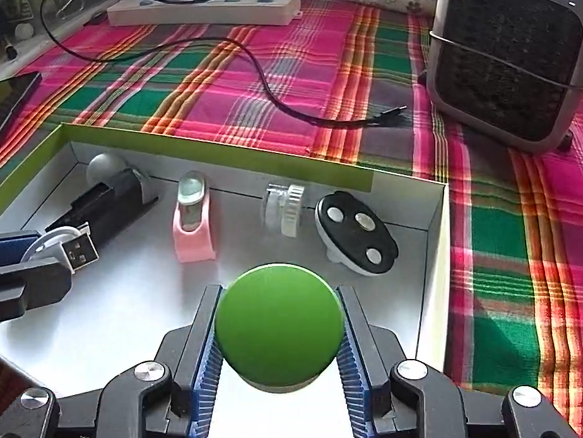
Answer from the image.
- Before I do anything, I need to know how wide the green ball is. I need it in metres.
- about 0.032 m
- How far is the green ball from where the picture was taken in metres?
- about 0.094 m
